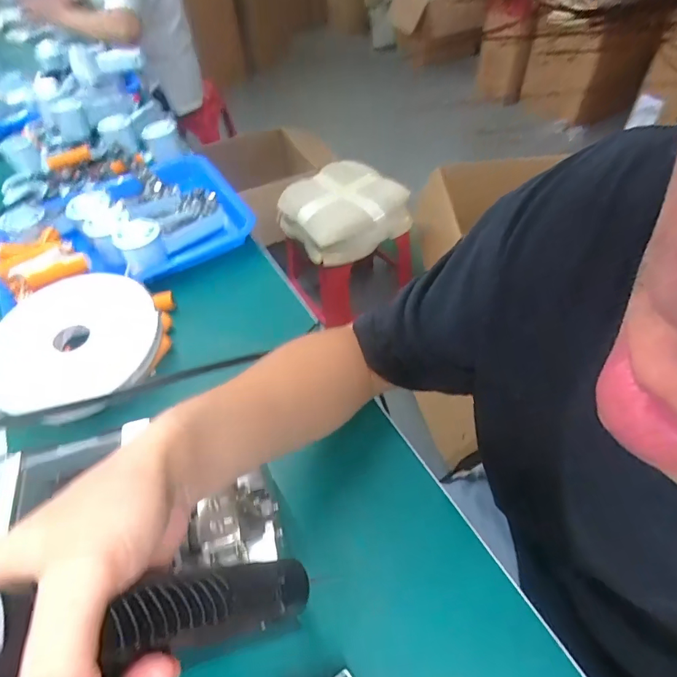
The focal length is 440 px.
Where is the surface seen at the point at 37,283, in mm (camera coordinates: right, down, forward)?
(-350, -64, 513)

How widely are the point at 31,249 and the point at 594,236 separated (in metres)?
0.59

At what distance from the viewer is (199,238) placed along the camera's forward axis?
613 mm

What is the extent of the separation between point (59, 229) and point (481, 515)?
66.2 centimetres

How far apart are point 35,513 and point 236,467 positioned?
0.11 metres

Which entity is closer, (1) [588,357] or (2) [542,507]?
(1) [588,357]

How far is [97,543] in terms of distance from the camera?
16.2 centimetres

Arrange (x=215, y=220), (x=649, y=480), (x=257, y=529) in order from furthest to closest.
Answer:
(x=215, y=220)
(x=257, y=529)
(x=649, y=480)

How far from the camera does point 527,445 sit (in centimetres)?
35.9

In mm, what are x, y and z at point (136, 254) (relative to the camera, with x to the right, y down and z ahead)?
(-250, -105, 546)

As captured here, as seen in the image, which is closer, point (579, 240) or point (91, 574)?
point (91, 574)

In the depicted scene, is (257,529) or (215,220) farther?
(215,220)

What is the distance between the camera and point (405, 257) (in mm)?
1277

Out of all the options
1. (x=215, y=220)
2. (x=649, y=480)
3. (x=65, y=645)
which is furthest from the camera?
(x=215, y=220)

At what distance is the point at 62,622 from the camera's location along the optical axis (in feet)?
0.48

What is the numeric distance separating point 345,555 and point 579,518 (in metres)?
0.20

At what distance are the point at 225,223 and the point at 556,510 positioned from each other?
52.9 cm

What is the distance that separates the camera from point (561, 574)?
14.76 inches

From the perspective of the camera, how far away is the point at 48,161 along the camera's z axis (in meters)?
0.75

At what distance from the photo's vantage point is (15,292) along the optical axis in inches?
20.45

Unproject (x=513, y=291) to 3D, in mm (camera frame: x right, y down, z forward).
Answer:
(116, -31, 291)

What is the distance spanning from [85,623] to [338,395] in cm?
24.5

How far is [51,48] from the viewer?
0.95m
